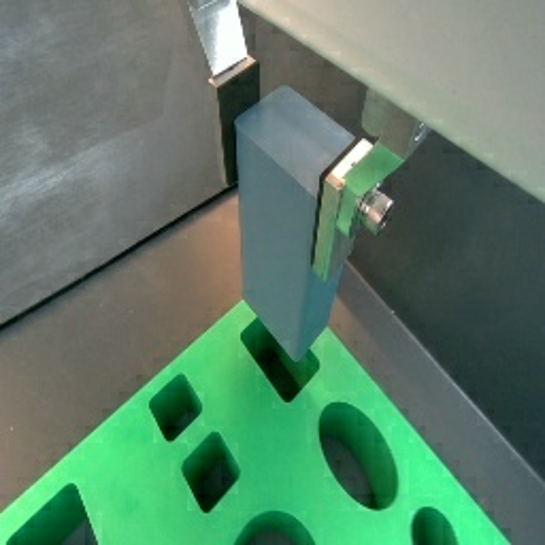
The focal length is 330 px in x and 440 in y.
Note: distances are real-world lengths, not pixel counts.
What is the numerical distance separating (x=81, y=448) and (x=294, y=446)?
0.13 meters

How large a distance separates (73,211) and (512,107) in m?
0.34

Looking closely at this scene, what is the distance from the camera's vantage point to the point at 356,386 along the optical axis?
0.744 ft

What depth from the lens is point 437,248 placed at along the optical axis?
0.906 ft

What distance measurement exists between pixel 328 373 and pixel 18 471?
22.8 centimetres

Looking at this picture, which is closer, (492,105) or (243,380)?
(492,105)

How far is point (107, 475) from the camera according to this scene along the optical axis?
0.19m

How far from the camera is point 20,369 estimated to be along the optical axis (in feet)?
0.89

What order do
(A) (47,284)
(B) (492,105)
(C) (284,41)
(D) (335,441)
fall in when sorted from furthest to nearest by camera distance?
(C) (284,41)
(A) (47,284)
(D) (335,441)
(B) (492,105)

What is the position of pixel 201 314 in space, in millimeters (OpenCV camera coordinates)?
(-60, 29, 306)

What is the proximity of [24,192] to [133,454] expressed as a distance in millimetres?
214

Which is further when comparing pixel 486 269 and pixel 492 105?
pixel 486 269

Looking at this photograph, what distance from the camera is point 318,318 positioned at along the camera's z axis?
0.599ft

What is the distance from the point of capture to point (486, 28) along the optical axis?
0.06 meters

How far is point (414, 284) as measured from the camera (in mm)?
297

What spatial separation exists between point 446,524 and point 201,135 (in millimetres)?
337

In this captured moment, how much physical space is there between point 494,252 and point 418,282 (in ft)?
0.20

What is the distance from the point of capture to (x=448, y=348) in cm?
28.5

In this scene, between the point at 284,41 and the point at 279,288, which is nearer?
the point at 279,288

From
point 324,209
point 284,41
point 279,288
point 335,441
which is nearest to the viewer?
point 324,209

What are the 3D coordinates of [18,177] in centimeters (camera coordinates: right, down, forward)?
(-22.0, -6.3, 29.2)

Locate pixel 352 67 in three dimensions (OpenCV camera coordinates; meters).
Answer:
(0.021, -0.037, 0.080)

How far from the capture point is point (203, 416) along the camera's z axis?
21.2cm
